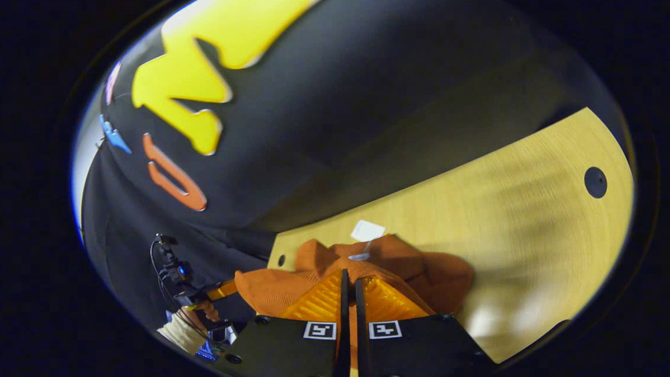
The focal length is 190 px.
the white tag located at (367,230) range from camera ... 15.7 in
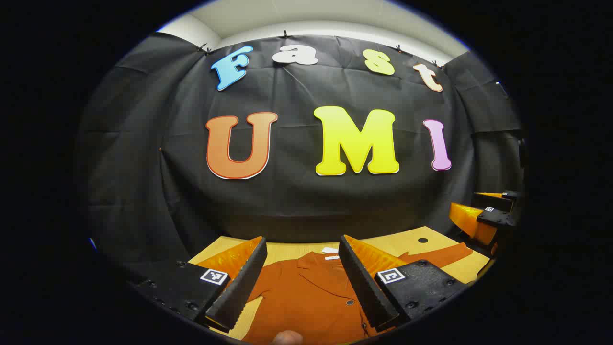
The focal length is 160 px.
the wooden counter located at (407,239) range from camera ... 21.4 in
